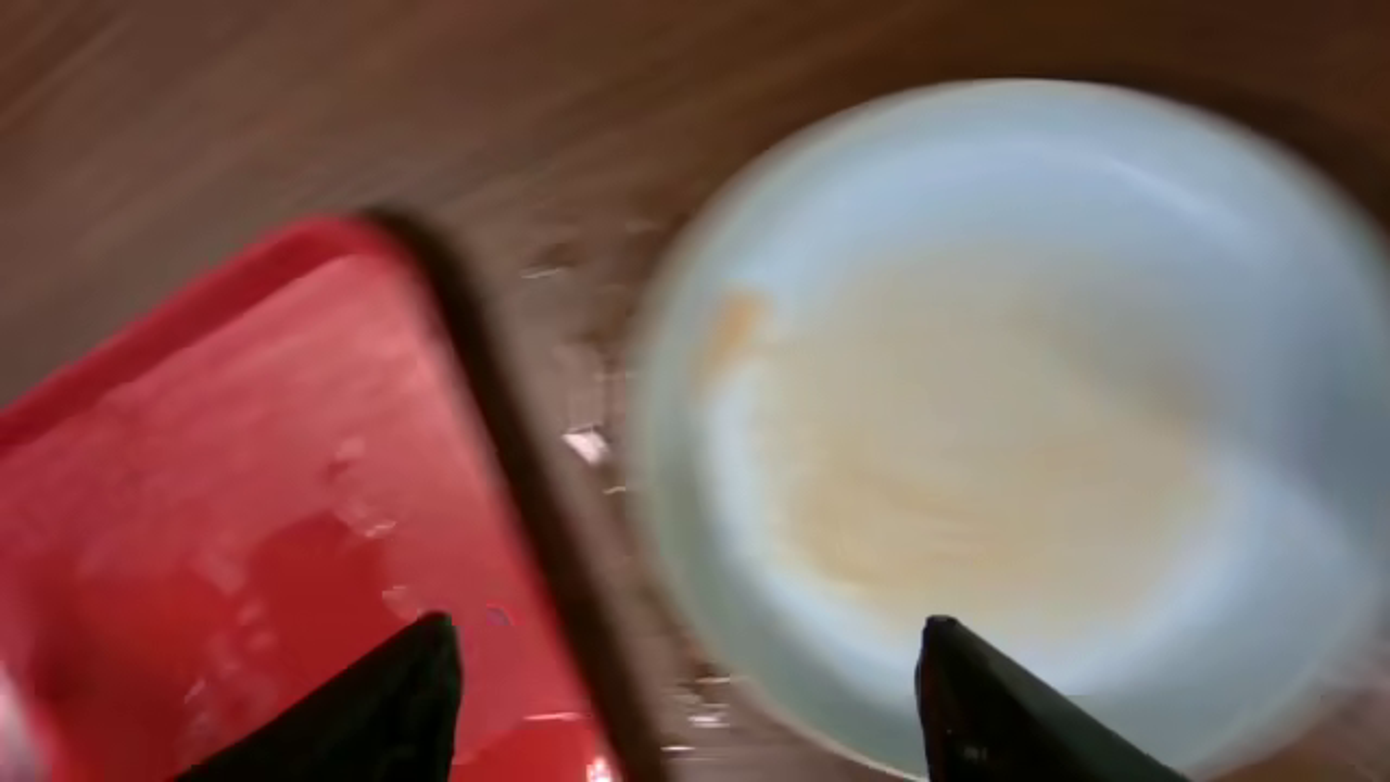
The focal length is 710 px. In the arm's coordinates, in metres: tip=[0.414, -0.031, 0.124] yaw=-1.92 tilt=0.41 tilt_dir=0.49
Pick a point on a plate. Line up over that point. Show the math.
Plate: pixel (1000, 413)
Where the gripper would land: (821, 442)
Offset right in the image ≈ 0.050 m
Offset up in the image ≈ 0.012 m
Image right, in the arm's axes = (cos(yaw), sin(yaw)) = (cos(-1.92), sin(-1.92)) = (-0.342, -0.940)
Image up, in the arm's axes = (-sin(yaw), cos(yaw)) = (0.940, -0.342)
Move = offset right × image right + offset up × image up = 0.050 × (-0.342, -0.940) + 0.012 × (0.940, -0.342) = (-0.006, -0.051) m
Target = tip + move = (0.414, -0.031) + (-0.006, -0.051) = (0.408, -0.082) m
Distance to move = √((-0.006)² + (-0.051)²) = 0.051 m
Lined up before the move (within 0.02 m)? 0.051 ≥ 0.02, so no
